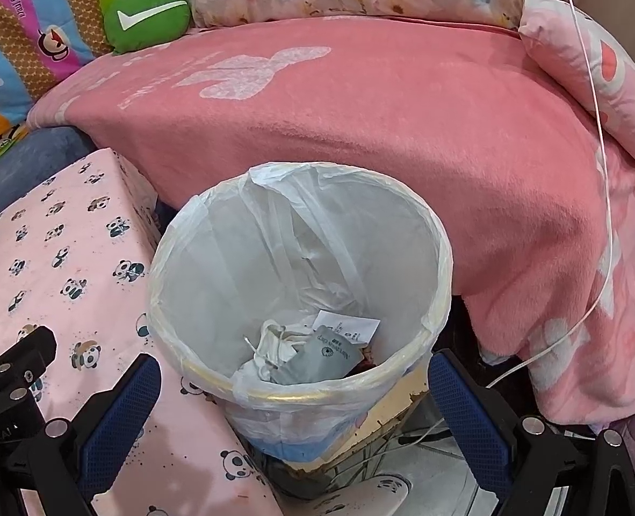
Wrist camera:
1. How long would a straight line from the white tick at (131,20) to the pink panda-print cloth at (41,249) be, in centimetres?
around 109.5 cm
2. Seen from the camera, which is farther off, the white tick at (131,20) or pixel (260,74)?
the white tick at (131,20)
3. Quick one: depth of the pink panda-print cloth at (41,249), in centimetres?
around 31.9 cm
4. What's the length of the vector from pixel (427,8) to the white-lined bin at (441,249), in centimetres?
around 81.8 cm
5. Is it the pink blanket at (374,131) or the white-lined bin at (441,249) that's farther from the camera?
the pink blanket
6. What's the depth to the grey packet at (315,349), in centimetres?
around 38.0 cm
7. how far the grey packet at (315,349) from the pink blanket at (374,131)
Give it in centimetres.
around 25.4 cm
